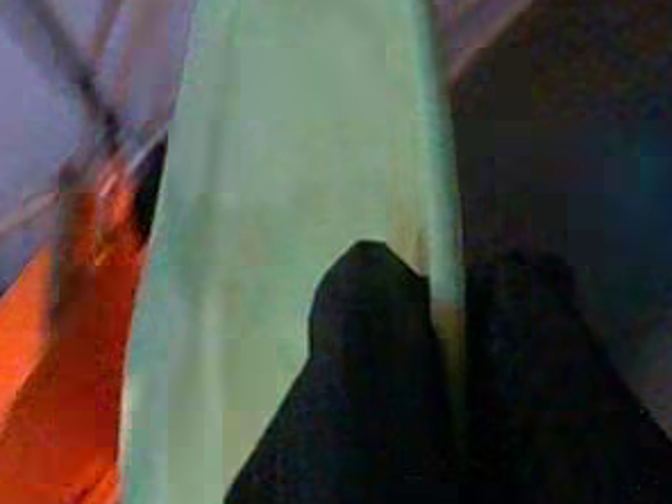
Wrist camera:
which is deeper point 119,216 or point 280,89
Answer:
Point 119,216
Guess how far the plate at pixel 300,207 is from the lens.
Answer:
162 millimeters
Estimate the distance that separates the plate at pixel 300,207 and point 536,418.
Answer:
97 millimeters
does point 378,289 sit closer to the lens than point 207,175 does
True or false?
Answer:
True
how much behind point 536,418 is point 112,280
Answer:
293 millimeters
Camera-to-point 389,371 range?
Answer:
74 millimeters
